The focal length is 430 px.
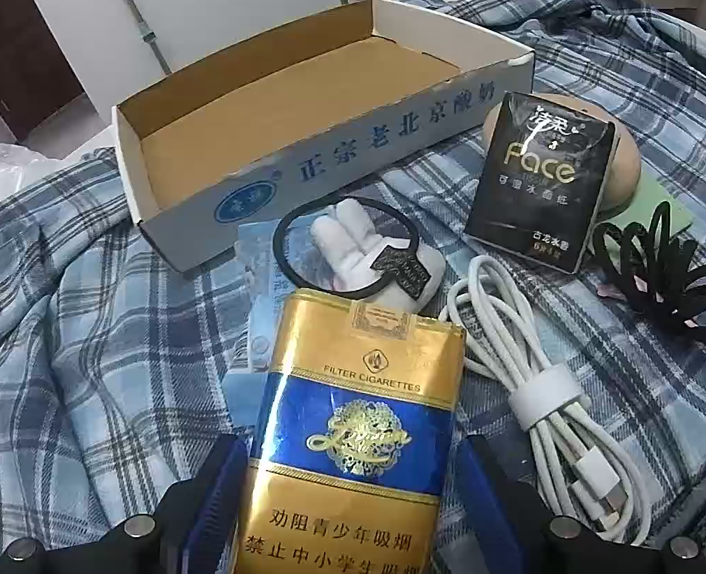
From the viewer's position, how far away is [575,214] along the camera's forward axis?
0.145m

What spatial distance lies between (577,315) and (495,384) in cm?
4.1

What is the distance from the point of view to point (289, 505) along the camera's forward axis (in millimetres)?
97

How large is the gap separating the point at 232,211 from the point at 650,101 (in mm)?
283

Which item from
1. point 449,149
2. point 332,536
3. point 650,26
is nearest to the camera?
point 332,536

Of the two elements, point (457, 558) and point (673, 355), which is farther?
point (673, 355)

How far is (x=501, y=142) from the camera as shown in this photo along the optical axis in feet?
0.516

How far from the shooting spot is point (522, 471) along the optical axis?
0.121 m

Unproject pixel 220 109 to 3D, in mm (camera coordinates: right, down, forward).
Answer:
(-102, -140, 303)

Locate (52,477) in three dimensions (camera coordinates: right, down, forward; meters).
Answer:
(-0.127, 0.076, 0.135)

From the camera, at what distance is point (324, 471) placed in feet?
0.333

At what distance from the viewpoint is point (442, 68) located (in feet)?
0.944

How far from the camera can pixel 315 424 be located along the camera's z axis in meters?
0.107

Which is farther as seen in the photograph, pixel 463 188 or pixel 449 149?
pixel 449 149

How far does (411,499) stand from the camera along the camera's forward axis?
100mm

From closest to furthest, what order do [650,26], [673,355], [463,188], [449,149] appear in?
[673,355]
[463,188]
[449,149]
[650,26]

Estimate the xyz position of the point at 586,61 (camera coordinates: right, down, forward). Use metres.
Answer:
(0.177, -0.178, 0.261)

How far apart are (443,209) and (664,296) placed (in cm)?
10.4

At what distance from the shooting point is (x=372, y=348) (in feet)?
0.380

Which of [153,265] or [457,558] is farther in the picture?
[153,265]

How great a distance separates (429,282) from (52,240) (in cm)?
22.4

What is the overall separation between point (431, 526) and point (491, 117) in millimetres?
182

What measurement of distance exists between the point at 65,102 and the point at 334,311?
4.151 metres
